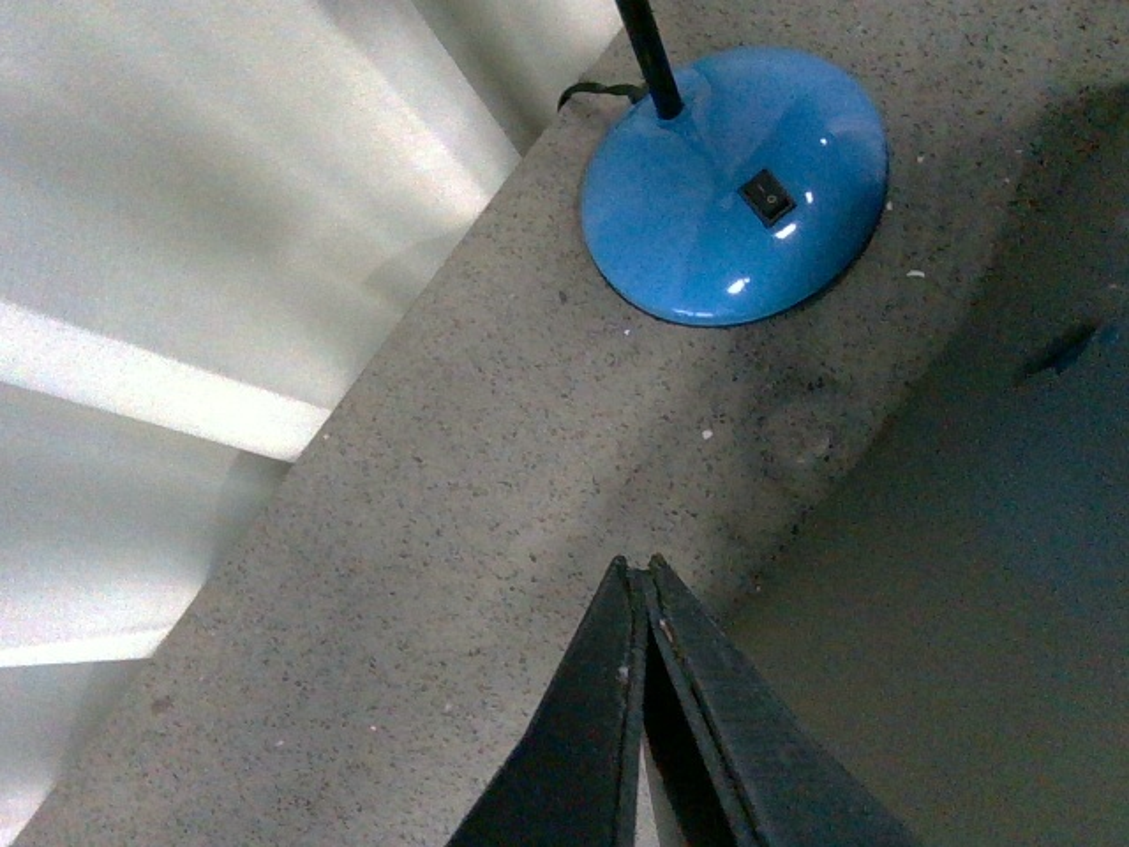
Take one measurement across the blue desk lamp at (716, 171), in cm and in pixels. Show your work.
True size ≈ 13.4 cm
Opposite edges: (599, 150), (883, 203)
Size in pixels = √((883 − 599)² + (203 − 150)²) = 289 px
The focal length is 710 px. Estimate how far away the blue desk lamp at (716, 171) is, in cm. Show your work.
Distance from the camera = focal length × true size / size in pixels = 710 × 13.4 / 289 = 32.9 cm
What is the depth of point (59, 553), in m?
0.32
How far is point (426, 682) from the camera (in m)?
0.32
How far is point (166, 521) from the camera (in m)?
0.37
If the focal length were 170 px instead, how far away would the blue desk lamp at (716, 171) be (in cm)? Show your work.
Distance from the camera = focal length × true size / size in pixels = 170 × 13.4 / 289 = 7.9 cm
